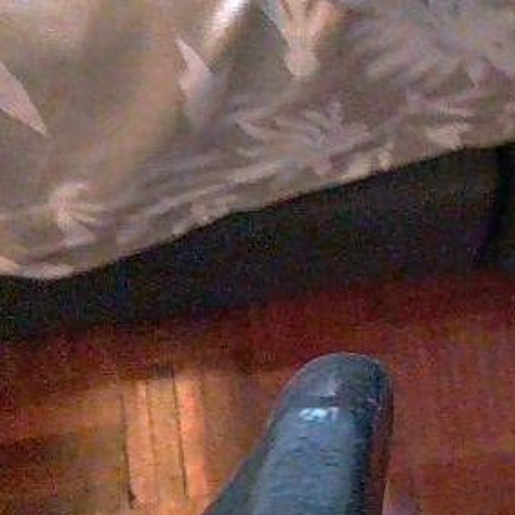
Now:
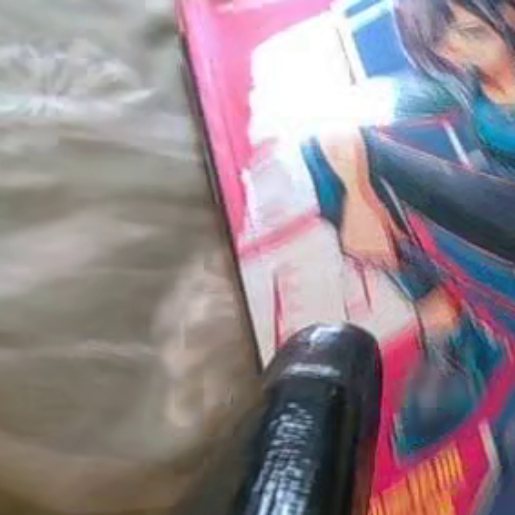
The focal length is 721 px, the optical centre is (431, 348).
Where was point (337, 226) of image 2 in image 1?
out of view
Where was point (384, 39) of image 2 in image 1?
out of view
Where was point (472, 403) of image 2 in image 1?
out of view
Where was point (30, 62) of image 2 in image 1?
out of view
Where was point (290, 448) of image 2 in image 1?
on the gripper
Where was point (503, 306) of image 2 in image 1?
out of view
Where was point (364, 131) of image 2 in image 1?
out of view
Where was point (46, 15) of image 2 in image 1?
out of view
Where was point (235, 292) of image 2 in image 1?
out of view
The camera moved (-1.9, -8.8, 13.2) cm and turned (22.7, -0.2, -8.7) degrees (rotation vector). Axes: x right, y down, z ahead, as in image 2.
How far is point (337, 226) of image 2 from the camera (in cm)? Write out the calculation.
Match in image 1: out of view, so can't triangulate
Depth by eye ~ 19.6 cm
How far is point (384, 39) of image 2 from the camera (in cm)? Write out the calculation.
Match in image 1: out of view, so can't triangulate
Depth by eye ~ 23.3 cm
